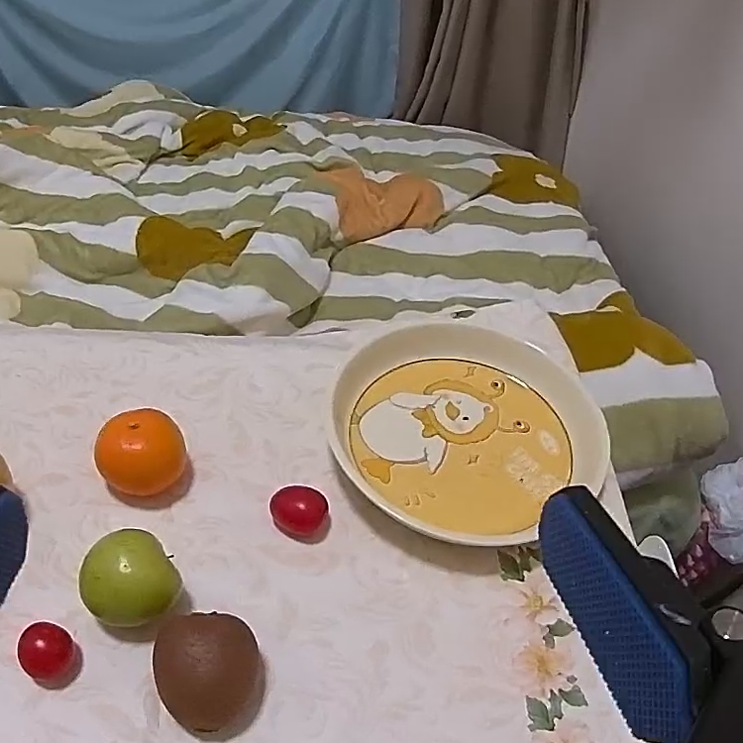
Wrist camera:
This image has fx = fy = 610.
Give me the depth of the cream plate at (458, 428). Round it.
42cm
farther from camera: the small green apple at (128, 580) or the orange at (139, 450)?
the orange
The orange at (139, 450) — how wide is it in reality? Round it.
6cm
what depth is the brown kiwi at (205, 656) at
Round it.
26cm
